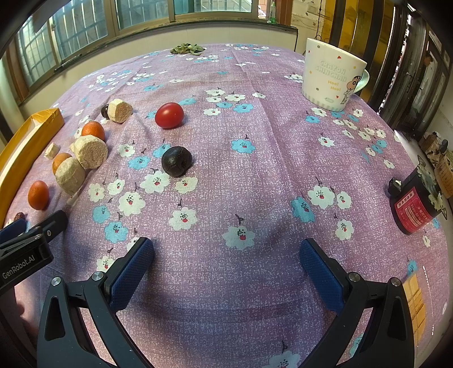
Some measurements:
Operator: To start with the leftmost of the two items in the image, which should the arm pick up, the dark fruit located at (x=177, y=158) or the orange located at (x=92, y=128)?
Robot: the orange
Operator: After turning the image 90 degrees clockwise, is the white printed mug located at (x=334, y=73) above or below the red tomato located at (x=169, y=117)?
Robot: below
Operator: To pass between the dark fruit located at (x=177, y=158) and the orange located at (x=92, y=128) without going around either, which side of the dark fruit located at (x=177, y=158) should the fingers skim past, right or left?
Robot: left
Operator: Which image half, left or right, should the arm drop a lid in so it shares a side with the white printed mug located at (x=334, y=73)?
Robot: right
